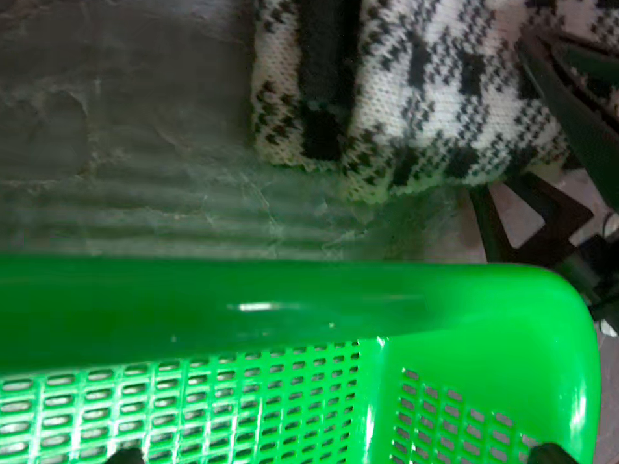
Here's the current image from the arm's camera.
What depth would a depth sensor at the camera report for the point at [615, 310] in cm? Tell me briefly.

About 16.7 cm.

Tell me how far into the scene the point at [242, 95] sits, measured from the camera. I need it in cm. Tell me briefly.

Its depth is about 17.7 cm.

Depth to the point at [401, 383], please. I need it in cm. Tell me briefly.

The camera is 21.0 cm from the point at [401, 383].

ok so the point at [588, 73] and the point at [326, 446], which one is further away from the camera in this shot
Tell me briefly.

It's the point at [326, 446].

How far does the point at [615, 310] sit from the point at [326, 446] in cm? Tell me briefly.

Looks like 13.9 cm.

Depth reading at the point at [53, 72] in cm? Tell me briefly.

Depth: 14.2 cm.

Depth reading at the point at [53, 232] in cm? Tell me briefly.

The point at [53, 232] sits about 15.0 cm away.

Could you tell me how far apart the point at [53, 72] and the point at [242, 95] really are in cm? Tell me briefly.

Looks like 6.4 cm.

